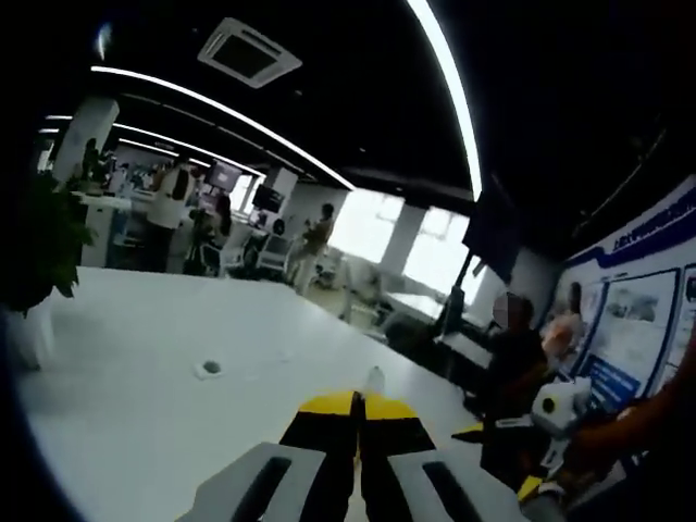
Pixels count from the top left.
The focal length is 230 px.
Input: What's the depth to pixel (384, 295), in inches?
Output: Its depth is about 98.0 inches.
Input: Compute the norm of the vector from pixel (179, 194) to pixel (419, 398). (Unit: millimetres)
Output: About 2576 millimetres apart.
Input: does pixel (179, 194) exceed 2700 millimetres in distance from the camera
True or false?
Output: False
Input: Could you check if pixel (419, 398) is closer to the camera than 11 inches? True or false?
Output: False
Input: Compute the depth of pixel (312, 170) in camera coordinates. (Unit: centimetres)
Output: Somewhere near 528.8 centimetres.
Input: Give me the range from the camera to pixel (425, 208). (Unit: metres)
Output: Looks like 4.686 metres.
